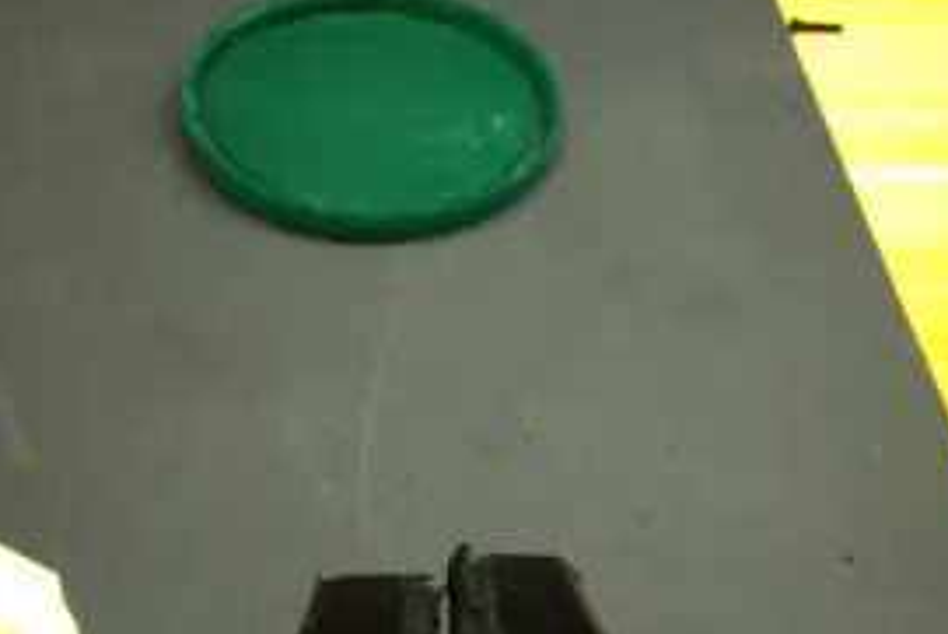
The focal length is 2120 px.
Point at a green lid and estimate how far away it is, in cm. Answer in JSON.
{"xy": [351, 110], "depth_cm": 44.0}
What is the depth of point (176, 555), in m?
0.356
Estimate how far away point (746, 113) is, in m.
0.450
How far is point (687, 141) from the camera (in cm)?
44.2
